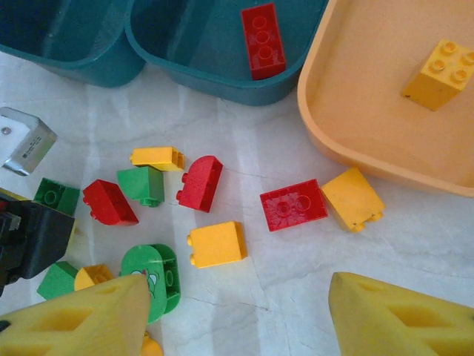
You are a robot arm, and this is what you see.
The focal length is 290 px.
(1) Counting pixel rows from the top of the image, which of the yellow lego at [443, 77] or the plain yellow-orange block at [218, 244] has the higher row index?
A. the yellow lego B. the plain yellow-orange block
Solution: B
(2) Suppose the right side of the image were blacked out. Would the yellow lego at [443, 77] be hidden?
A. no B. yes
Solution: B
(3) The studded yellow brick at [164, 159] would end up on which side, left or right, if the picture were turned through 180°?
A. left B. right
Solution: B
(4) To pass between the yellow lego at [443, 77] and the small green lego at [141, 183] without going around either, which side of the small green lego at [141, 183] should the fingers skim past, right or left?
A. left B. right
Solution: B
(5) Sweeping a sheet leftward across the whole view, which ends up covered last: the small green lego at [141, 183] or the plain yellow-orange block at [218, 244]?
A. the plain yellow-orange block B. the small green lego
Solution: B
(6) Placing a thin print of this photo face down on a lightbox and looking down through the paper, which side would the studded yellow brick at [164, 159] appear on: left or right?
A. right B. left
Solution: A
